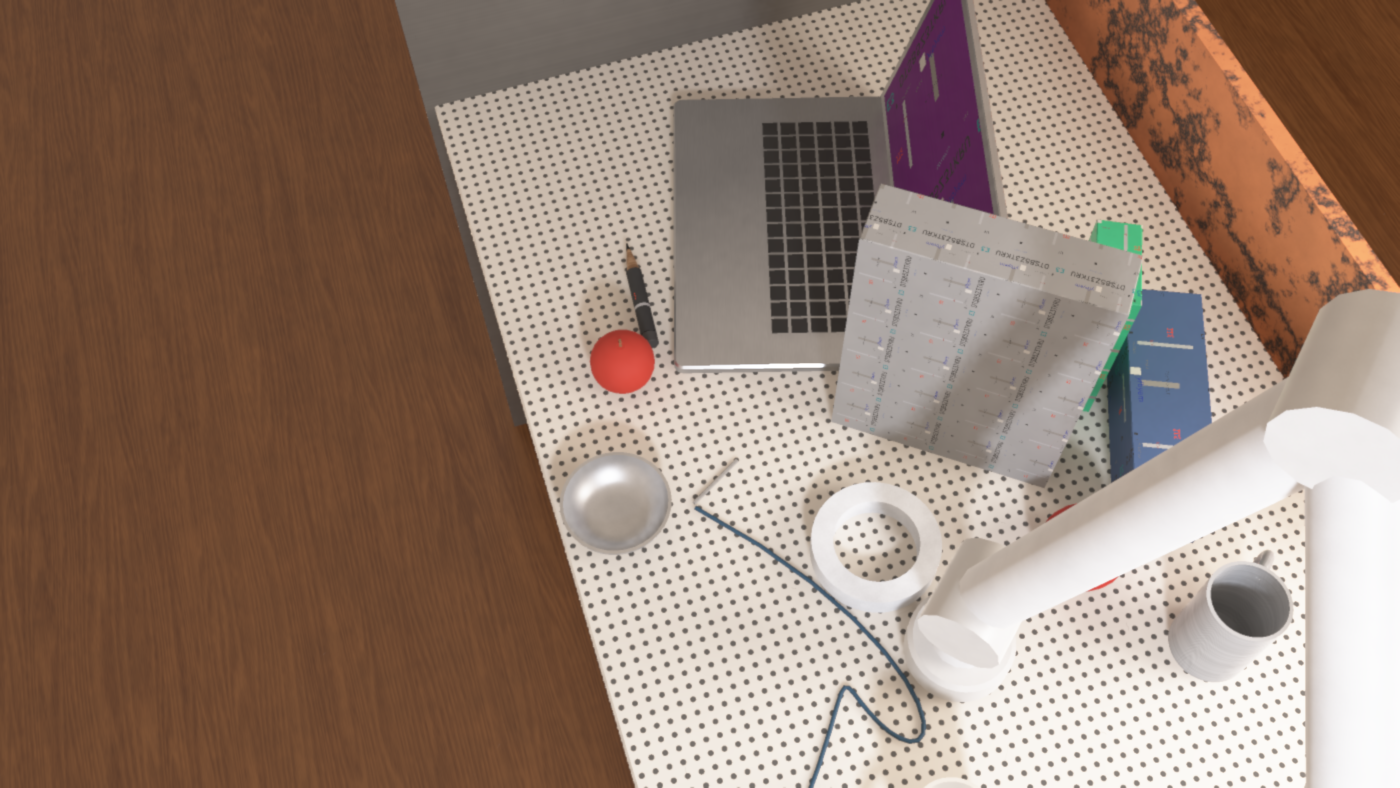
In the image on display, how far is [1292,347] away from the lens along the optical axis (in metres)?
1.29

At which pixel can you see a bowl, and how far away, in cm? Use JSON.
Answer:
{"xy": [615, 503], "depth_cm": 119.7}

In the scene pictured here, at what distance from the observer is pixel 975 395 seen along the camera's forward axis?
3.656ft

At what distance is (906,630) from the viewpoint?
3.691ft

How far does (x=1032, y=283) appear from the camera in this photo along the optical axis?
96.9 centimetres

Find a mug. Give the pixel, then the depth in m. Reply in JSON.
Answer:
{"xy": [1241, 609], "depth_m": 1.114}

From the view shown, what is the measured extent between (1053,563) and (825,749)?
0.31m

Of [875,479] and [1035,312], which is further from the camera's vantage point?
[875,479]

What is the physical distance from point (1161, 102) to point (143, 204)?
1.70m

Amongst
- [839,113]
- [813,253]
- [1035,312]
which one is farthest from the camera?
[839,113]

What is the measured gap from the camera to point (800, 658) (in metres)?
1.13

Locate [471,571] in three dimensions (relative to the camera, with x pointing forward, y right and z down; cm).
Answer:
(194.8, -33.5, 26.1)

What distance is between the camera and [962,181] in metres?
1.18

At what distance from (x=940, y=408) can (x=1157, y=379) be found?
19.9 cm

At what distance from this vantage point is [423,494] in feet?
6.60

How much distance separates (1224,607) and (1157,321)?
261mm

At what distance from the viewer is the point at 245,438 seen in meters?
2.06

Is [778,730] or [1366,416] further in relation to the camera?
[778,730]

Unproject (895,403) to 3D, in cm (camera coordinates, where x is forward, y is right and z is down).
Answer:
(117.1, 17.2, 0.8)
